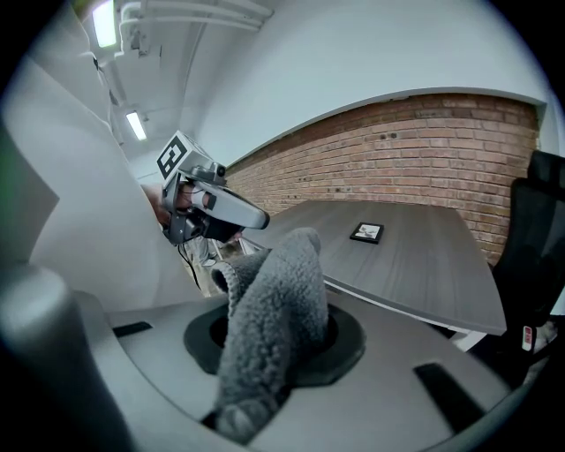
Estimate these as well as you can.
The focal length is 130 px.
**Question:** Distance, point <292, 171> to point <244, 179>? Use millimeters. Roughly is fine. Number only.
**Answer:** 1143

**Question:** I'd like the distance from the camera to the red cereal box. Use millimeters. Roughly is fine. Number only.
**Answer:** not found

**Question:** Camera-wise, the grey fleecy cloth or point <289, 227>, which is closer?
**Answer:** grey fleecy cloth

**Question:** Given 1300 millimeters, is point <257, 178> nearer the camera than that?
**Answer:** no

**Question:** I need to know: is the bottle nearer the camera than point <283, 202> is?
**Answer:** no bottle visible

